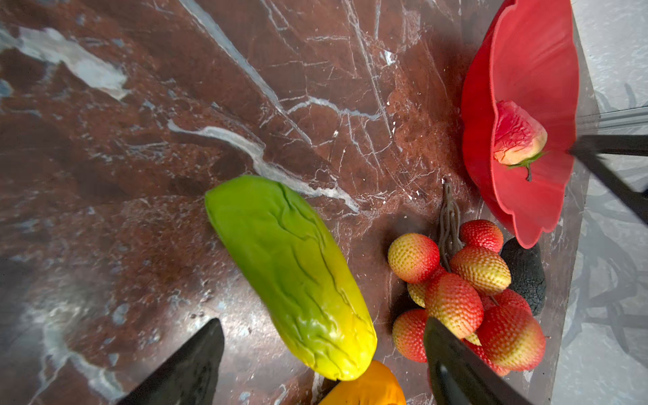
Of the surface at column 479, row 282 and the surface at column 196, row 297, the surface at column 196, row 297 is lower.
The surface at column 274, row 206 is 3.4 centimetres above the table.
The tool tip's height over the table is 5.7 centimetres.
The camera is 13.3 centimetres above the table.
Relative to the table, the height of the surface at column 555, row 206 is 4.8 centimetres.
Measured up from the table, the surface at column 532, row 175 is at 2.4 centimetres.
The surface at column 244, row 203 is 2.9 centimetres above the table.
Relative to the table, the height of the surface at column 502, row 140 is 2.5 centimetres.
